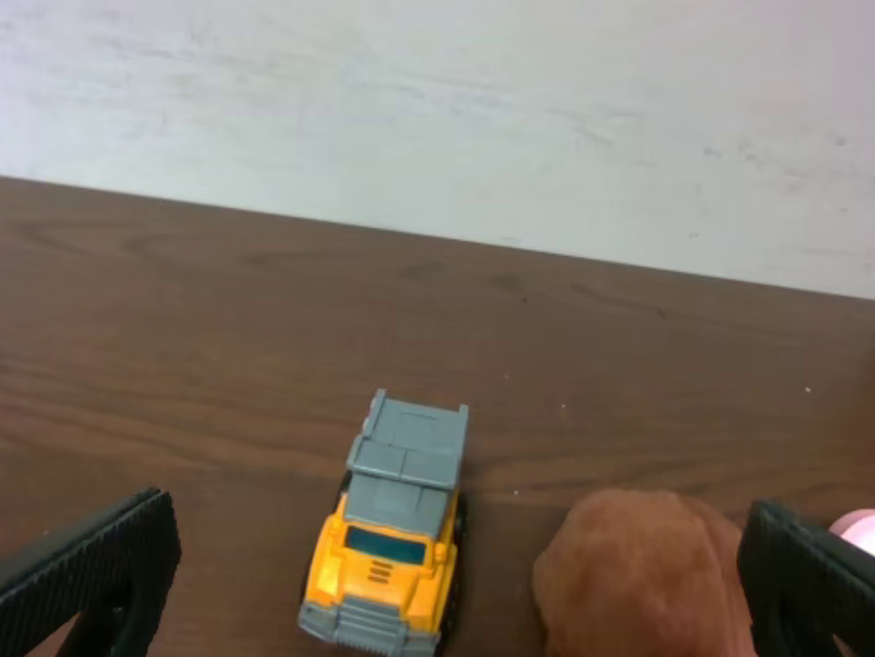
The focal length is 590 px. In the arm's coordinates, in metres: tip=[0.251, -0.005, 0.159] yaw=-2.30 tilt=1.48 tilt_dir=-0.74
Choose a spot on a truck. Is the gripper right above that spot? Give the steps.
Truck: pixel (383, 581)
Spot straight below the gripper: below the picture
Gap right in the picture ≈ -0.013 m
Gap up in the picture ≈ 0.082 m
Picture right, in the arm's axes = (cos(yaw), sin(yaw)) = (cos(-2.30), sin(-2.30)) = (-0.666, -0.746)
Picture up, in the arm's axes = (-sin(yaw), cos(yaw)) = (0.746, -0.666)
Move = gap right × picture right + gap up × picture up = -0.013 × (-0.666, -0.746) + 0.082 × (0.746, -0.666) = (0.070, -0.045) m
Goal = tip + move = (0.251, -0.005) + (0.070, -0.045) = (0.321, -0.050) m
Length of the move = √(0.070² + (-0.045)²) = 0.083 m
Lined up (within 0.02 m)? 0.083 ≥ 0.02, so no
